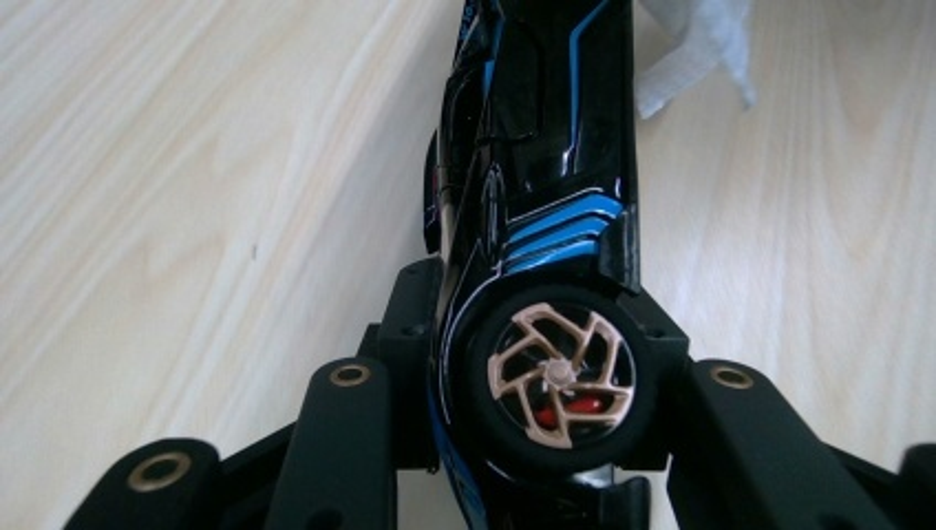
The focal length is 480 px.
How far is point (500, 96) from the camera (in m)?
0.082
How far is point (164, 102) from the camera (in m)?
0.162
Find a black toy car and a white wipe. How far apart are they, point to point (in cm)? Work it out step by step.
Black toy car: pixel (541, 387), depth ≈ 6.9 cm
White wipe: pixel (714, 43), depth ≈ 14.7 cm
Difference across the image ≈ 10.9 cm
Depth difference = 14.7 - 6.9 = 7.8 cm
Distance = √(difference across the image² + depth difference²) = √(10.9² + 7.8²) = 13.4 cm
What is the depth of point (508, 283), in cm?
7.6
